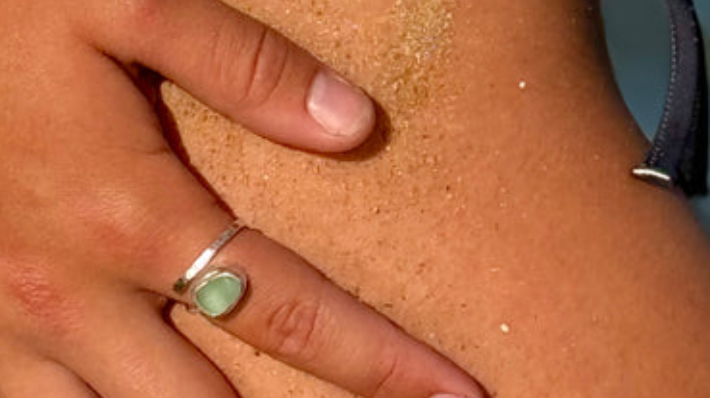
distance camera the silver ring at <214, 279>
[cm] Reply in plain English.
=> From where the picture was taken, the silver ring at <214, 279> is about 57.3 centimeters away.
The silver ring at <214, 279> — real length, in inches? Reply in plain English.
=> In real life, the silver ring at <214, 279> is about 0.8 inches long.
